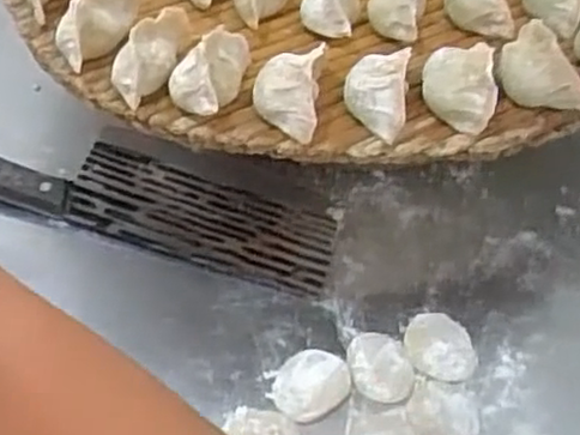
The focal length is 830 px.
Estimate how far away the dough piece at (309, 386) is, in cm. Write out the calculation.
Edges: (339, 356), (281, 413)
Actual size ≈ 5.0 cm
Apparent size = √((339 − 281)² + (413 − 356)²) = 81 px
Distance = focal length × actual size / apparent size = 830 × 5.0 / 81 = 51.2 cm
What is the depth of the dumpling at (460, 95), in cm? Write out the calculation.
Edges: (476, 43), (476, 136)
Actual size ≈ 5.0 cm
Apparent size = 136 − 43 = 93 px
Distance = focal length × actual size / apparent size = 830 × 5.0 / 93 = 44.6 cm
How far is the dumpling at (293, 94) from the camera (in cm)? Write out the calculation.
Edges: (318, 45), (308, 145)
Actual size ≈ 5.2 cm
Apparent size = √((318 − 308)² + (145 − 45)²) = 100 px
Distance = focal length × actual size / apparent size = 830 × 5.2 / 100 = 43.2 cm
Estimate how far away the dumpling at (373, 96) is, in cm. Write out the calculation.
Edges: (396, 50), (388, 145)
Actual size ≈ 5.0 cm
Apparent size = √((396 − 388)² + (145 − 50)²) = 95 px
Distance = focal length × actual size / apparent size = 830 × 5.0 / 95 = 43.7 cm
